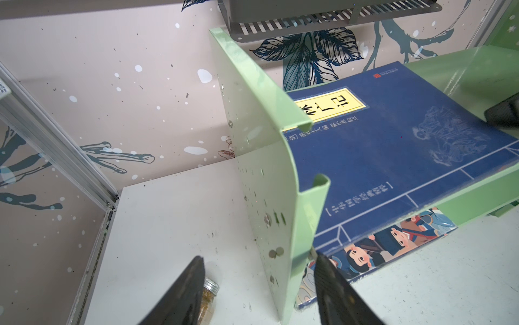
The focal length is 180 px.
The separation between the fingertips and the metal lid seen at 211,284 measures 27 centimeters.
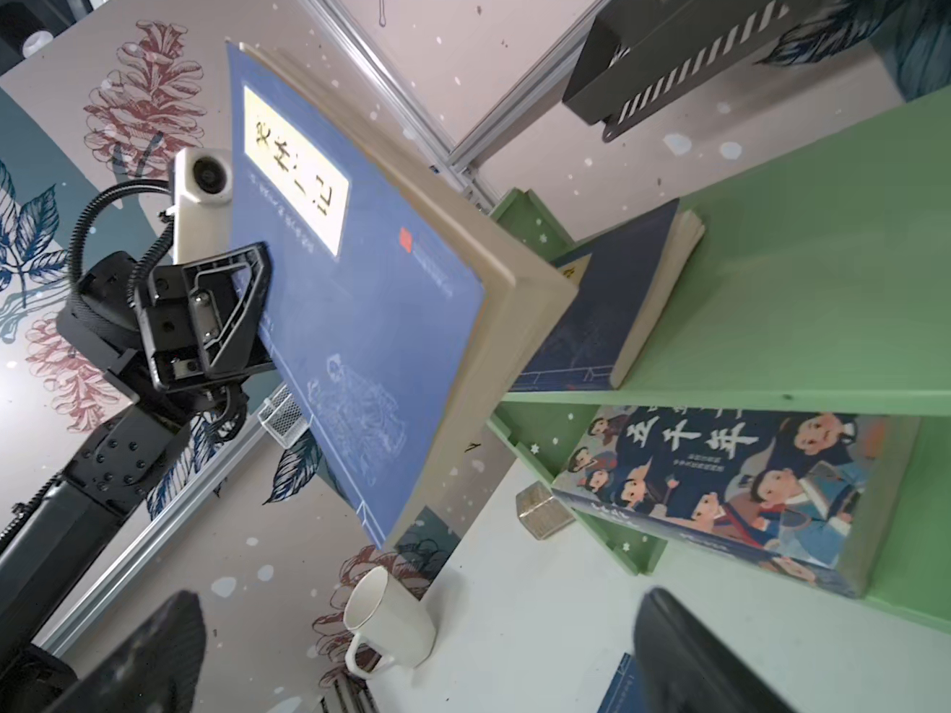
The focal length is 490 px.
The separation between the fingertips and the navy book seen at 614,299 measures 27 centimeters.
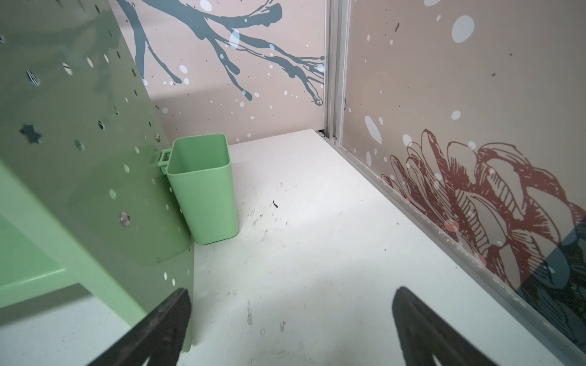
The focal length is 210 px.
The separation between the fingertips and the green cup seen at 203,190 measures 15 centimeters.
